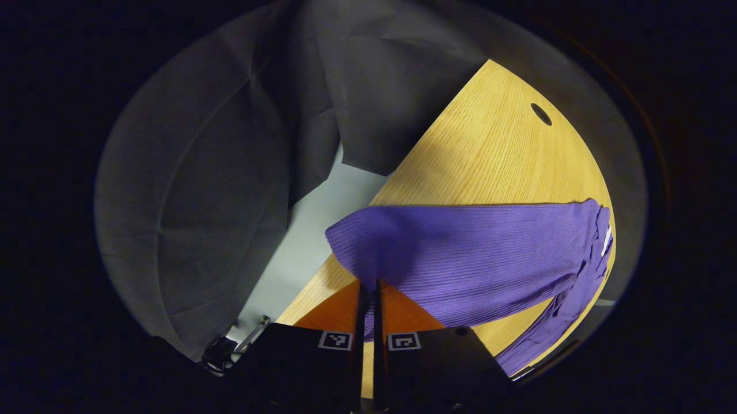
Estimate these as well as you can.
Q: Estimate how far from the lens the purple ribbed-knit garment at pixel (x=466, y=258) is.
a) 3.8 cm
b) 7.3 cm
c) 2.0 cm
d) 13.7 cm
A: d
Q: Which is nearer in depth, the wooden table at pixel (x=489, y=160) or the spot at (x=402, y=298)?
a) the spot at (x=402, y=298)
b) the wooden table at pixel (x=489, y=160)
A: a
Q: Along the viewing direction, how far away is the spot at (x=449, y=126)?
a) 9.0 cm
b) 14.3 cm
A: b
Q: Give the 3D distance separating the spot at (x=451, y=181) and the spot at (x=402, y=298).
a) 21.7 cm
b) 10.9 cm
A: b
Q: How far back from the lens is the spot at (x=504, y=170)?
a) 21.1 cm
b) 46.7 cm
c) 31.4 cm
d) 14.2 cm
A: d
